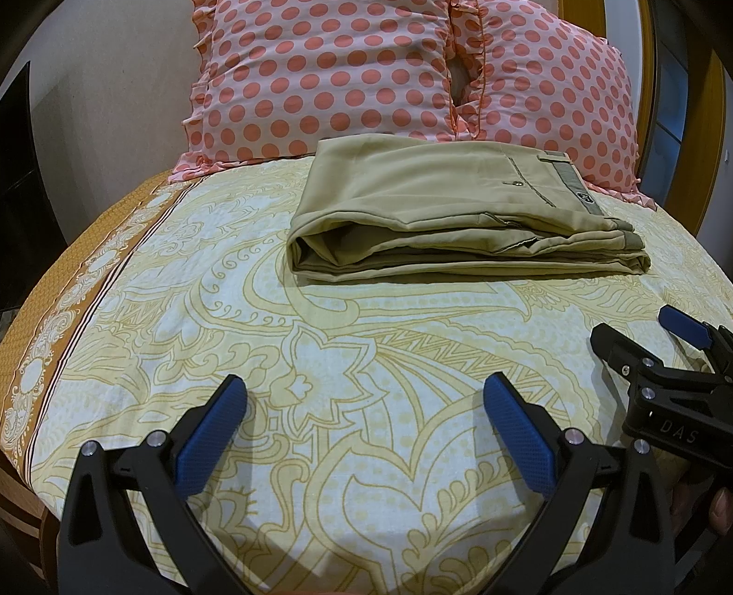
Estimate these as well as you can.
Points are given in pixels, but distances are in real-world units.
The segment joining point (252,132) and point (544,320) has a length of 42.1 centimetres.
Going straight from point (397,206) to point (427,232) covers 2.6 centimetres.
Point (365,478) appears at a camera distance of 8.5 centimetres.
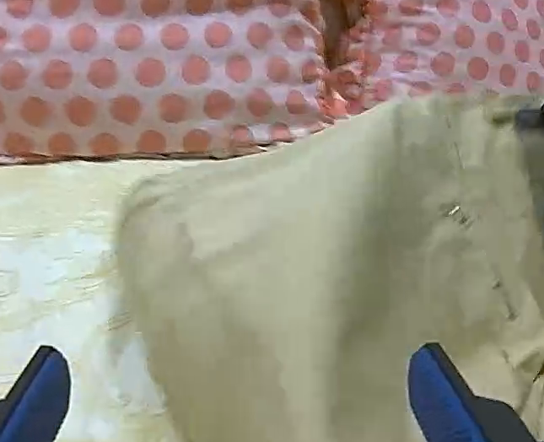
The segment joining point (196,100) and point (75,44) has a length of 12.7 centimetres.
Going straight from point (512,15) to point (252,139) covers 36.0 centimetres.
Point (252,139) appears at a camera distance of 50.7 centimetres.
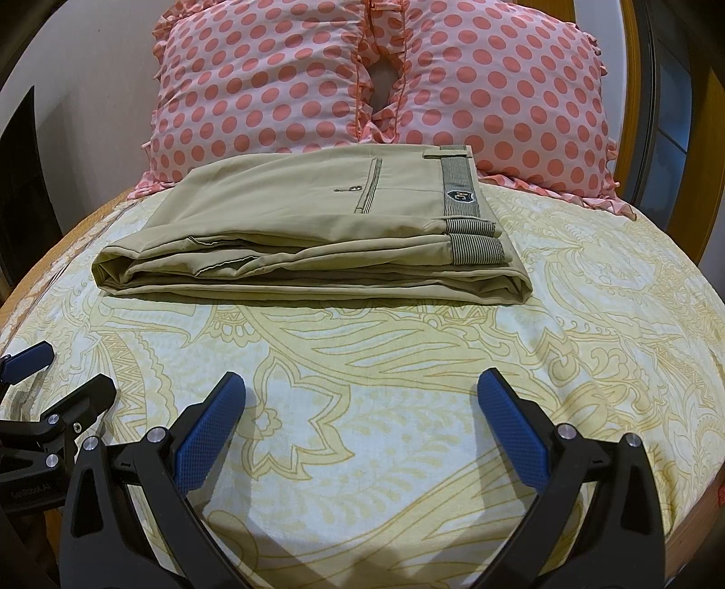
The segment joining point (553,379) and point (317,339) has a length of 11.6 centimetres.
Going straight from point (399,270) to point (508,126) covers 31.3 centimetres.
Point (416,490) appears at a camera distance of 7.8 centimetres.
